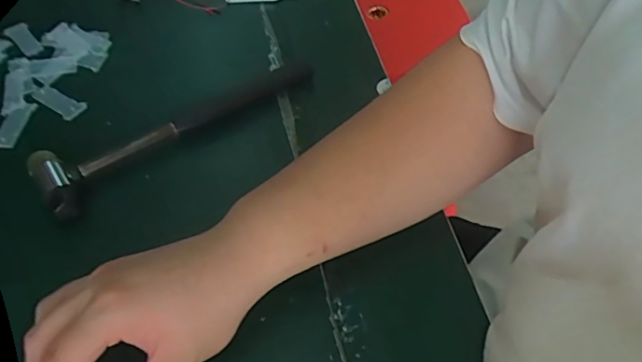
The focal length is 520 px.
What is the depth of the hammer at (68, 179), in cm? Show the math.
Edge pixels: (29, 172), (313, 73)
Physical span across the view ≈ 24.1 cm
Span in the image = √((313 - 29)² + (172 - 73)²) = 301 px
Depth = focal length · physical span / span in the image = 520 · 24.1 / 301 = 41.6 cm
